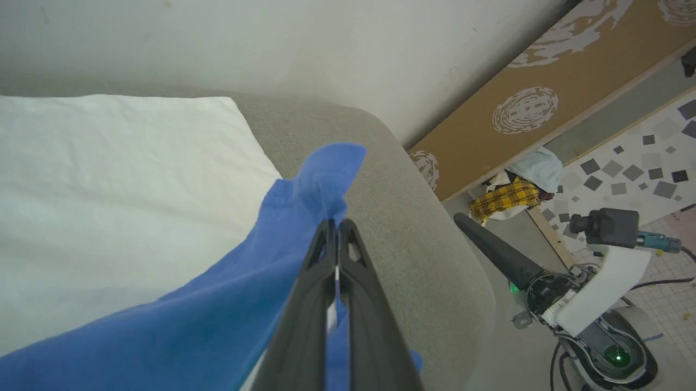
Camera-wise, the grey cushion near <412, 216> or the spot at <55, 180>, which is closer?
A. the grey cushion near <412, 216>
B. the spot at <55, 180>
B. the spot at <55, 180>
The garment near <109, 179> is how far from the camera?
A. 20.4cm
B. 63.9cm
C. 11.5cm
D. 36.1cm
A. 20.4cm
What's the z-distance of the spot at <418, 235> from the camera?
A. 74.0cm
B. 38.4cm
B. 38.4cm
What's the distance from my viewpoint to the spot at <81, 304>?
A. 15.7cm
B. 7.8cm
A. 15.7cm
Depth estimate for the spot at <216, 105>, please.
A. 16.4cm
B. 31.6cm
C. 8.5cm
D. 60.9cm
B. 31.6cm
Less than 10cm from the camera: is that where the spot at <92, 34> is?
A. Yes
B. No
B. No
